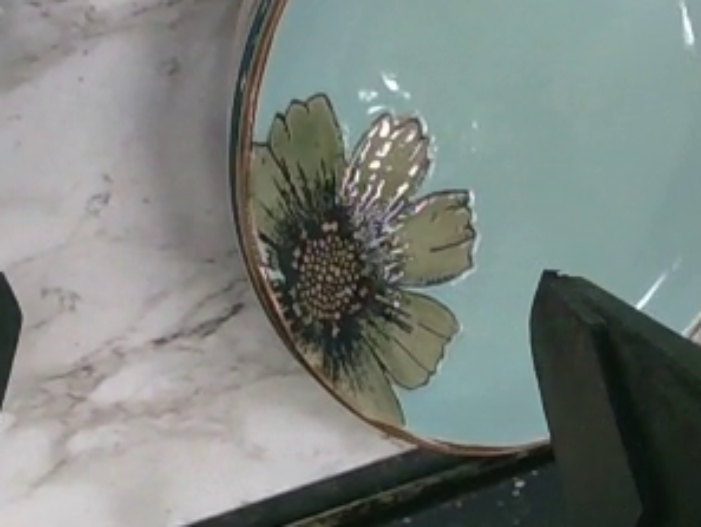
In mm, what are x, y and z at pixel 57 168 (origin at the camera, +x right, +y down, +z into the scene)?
(-84, -27, 261)

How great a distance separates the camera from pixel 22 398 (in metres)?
0.276

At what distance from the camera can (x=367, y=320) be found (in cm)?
27.8

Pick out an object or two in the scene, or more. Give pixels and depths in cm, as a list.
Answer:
- table [102, 230]: 27.1 cm
- flowered plate [518, 74]: 28.4 cm

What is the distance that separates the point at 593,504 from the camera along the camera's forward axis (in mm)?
130

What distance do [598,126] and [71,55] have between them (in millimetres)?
167

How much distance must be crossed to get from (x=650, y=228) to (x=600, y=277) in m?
0.024

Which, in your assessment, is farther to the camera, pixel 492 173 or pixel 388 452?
pixel 388 452

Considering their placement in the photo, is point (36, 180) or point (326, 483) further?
point (326, 483)

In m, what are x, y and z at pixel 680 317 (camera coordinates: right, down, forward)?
(0.114, 0.018, 0.328)

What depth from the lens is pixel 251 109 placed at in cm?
23.3

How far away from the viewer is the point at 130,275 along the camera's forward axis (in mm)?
280

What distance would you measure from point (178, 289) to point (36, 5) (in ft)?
0.311

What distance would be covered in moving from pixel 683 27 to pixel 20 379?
0.237 meters

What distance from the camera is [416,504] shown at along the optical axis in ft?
1.169

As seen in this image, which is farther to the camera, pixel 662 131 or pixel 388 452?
pixel 388 452

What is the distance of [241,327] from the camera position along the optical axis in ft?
0.986

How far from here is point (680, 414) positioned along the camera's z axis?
9.8 cm
